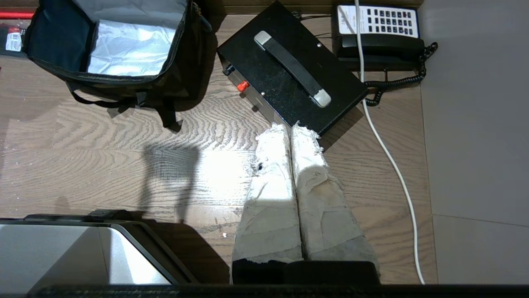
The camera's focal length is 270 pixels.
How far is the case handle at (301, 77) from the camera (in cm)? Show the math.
Physical size ≈ 20.2 cm
Opposite edges: (258, 33), (328, 104)
Size in the image = √((328 − 258)² + (104 − 33)²) = 100 px
Depth = focal length × physical size ÷ size in the image = 270 × 20.2 ÷ 100 = 54.5 cm
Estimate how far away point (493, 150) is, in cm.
47.9
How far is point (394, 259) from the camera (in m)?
0.62
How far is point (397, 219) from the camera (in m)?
0.63
